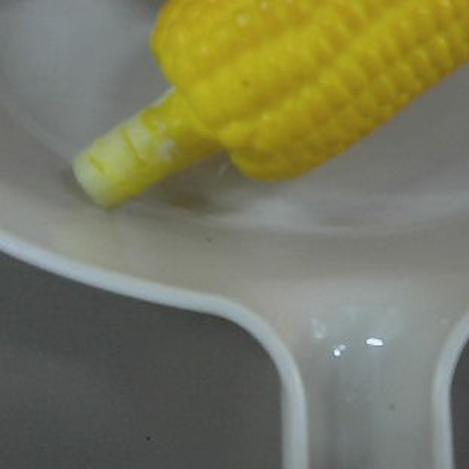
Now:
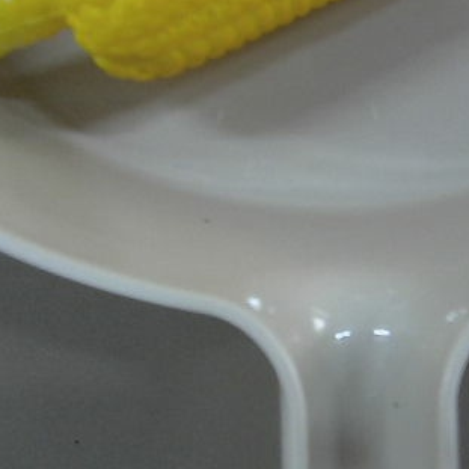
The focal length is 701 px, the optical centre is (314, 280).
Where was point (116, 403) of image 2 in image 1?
[181, 393]
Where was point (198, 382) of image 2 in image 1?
[258, 378]
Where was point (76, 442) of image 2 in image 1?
[139, 428]
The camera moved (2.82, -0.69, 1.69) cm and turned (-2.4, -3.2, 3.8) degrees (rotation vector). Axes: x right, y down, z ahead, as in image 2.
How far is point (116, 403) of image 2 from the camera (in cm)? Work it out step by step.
In image 1: (181, 393)
Lens distortion: small
Without the rotation = (181, 393) rotated by (2.4, 3.2, -3.8) degrees = (229, 369)
Shift in x = 229 - 116 = 113 px
Pixels from centre = 229 - 314 = -85 px
Depth = (focal length * move right - pixels from centre * move ahead) / shift = (701 * 2.82 - (-85) * 1.69) / 113 = (1976.82 - (-143.65)) / 113 = 2120.47 / 113 = 18.8 cm
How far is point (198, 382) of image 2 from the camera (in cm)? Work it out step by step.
In image 1: (258, 378)
Lens distortion: small
Without the rotation = (258, 378) rotated by (2.4, 3.2, -3.8) degrees = (303, 350)
Shift in x = 303 - 198 = 105 px
Pixels from centre = 303 - 314 = -11 px
Depth = (focal length * move right - pixels from centre * move ahead) / shift = (701 * 2.82 - (-11) * 1.69) / 105 = (1976.82 - (-18.59)) / 105 = 1995.41 / 105 = 19.0 cm
